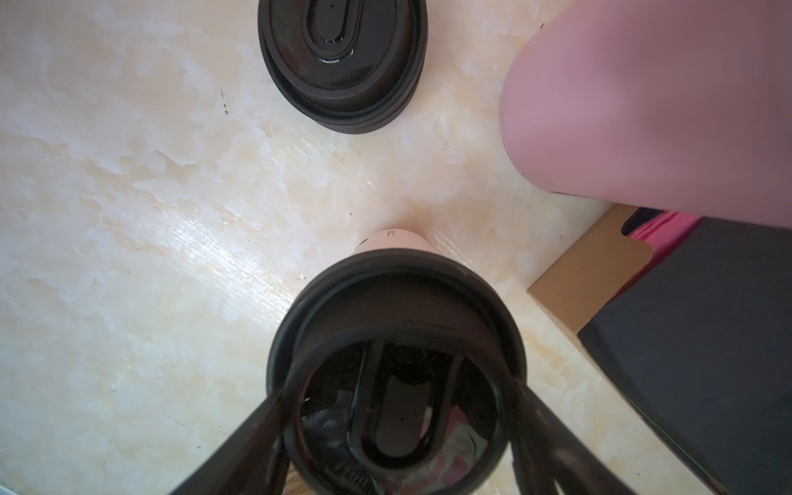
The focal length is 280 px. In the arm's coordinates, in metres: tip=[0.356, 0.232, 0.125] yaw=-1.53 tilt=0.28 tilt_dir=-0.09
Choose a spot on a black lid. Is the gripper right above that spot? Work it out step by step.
Black lid: at (345, 50)
Going straight down, the gripper lands at: (397, 393)
Error right in the image ~ -0.023 m
Error up in the image ~ 0.124 m
Image right, in the arm's axes = (cos(yaw), sin(yaw)) = (cos(-1.53), sin(-1.53)) = (0.041, -0.999)
Image up, in the arm's axes = (-sin(yaw), cos(yaw)) = (0.999, 0.041)
Move = error right * image right + error up * image up = -0.023 * (0.041, -0.999) + 0.124 * (0.999, 0.041) = (0.123, 0.028) m
Goal = tip + move = (0.356, 0.232) + (0.123, 0.028) = (0.479, 0.260) m
Length of the move = sqrt(0.123**2 + 0.028**2) = 0.126 m
Lined up (within 0.02 m)? 0.126 >= 0.02, so no
